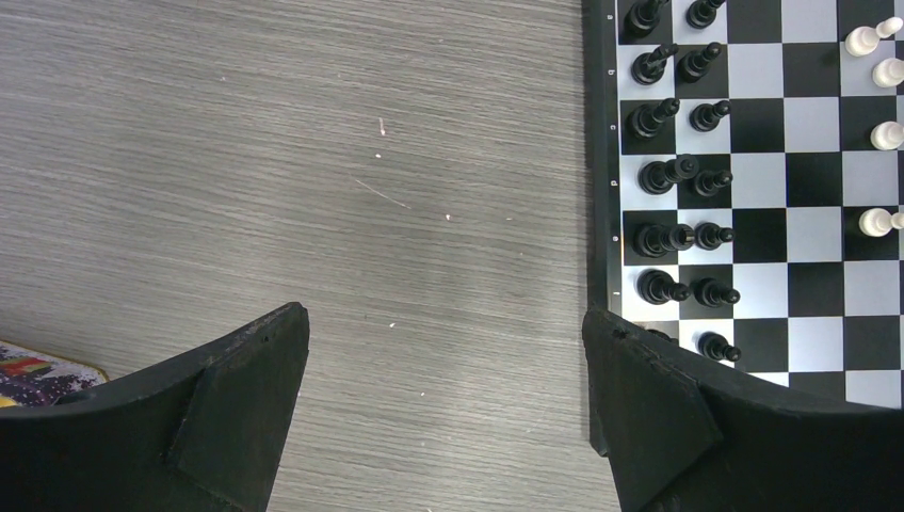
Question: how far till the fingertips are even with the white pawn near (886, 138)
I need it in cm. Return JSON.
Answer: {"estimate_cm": 13.4}

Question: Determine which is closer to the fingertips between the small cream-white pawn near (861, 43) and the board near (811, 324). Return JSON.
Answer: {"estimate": "board"}

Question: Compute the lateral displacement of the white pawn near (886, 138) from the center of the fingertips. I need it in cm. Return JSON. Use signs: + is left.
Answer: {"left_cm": -24.7}

